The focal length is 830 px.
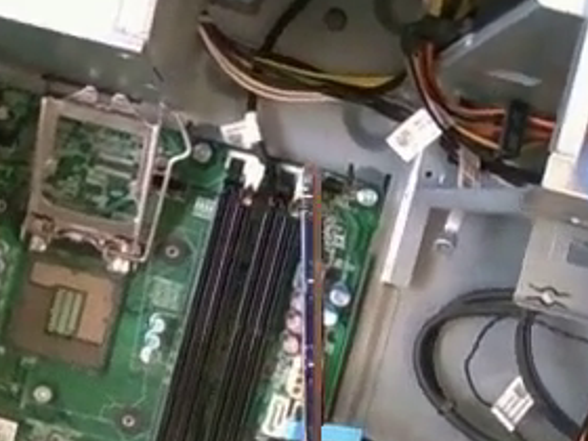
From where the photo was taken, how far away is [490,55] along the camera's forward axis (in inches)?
10.94

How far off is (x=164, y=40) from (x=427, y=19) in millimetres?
101

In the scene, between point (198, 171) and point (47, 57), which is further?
point (198, 171)

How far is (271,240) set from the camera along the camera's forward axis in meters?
0.346

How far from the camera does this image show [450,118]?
12.82 inches

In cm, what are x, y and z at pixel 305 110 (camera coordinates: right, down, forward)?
(0.5, -4.8, 36.0)

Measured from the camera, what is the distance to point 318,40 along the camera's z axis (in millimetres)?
360

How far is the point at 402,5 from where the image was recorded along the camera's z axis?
364 mm

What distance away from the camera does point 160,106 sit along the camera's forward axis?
320mm

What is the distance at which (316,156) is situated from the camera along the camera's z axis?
0.361 metres

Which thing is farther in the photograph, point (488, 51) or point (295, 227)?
point (295, 227)

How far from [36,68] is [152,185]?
67 mm

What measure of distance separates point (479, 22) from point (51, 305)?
0.204 metres

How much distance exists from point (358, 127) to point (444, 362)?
112 mm

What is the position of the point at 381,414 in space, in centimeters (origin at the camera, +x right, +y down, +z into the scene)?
(3.9, 8.7, 37.3)

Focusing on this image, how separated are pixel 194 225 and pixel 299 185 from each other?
1.87 inches

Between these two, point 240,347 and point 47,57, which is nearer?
point 47,57

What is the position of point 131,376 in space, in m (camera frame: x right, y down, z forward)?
(-0.069, 0.067, 0.350)

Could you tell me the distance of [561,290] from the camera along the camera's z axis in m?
0.318

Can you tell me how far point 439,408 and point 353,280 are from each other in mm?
68

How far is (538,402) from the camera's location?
0.343m
